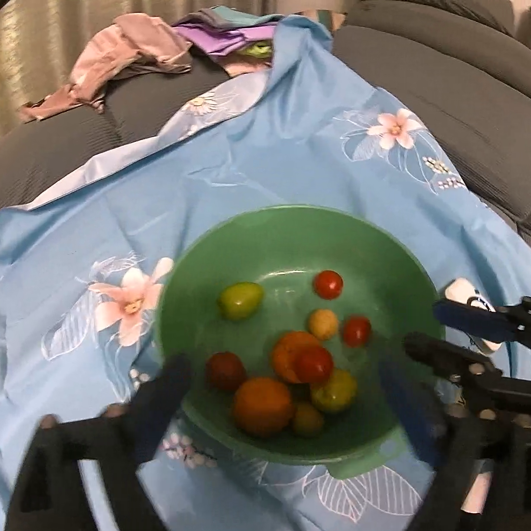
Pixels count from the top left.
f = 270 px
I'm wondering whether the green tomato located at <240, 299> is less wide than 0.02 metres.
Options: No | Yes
No
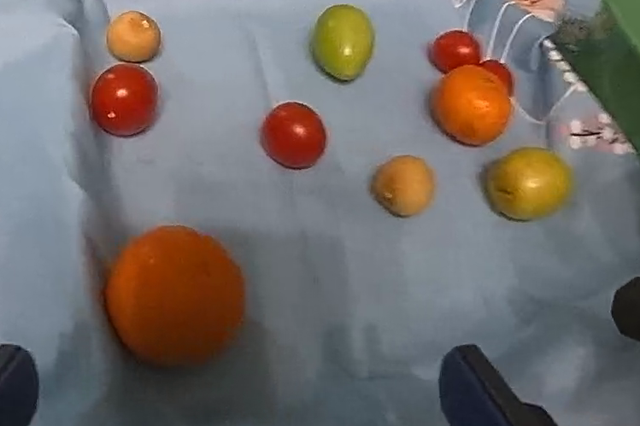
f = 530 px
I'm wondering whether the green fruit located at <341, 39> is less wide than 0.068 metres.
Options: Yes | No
Yes
